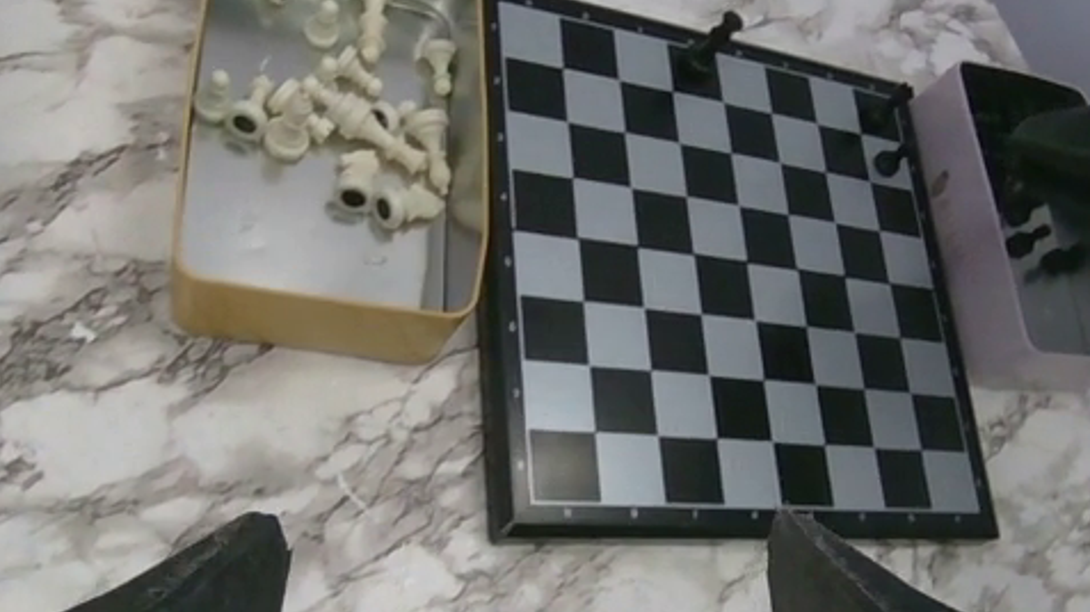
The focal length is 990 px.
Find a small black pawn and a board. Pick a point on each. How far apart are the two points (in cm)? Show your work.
Small black pawn: at (700, 55), depth ≈ 52.6 cm
Board: at (727, 380), depth ≈ 47.9 cm
Gap in the image plane ≈ 17.4 cm
Depth gap = 52.6 − 47.9 = 4.7 cm
Total distance = √(gap in the image plane² + depth gap²) = √(17.4² + 4.7²) = 18.0 cm
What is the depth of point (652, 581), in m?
0.446
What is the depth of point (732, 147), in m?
0.528
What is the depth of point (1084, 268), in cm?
63.2
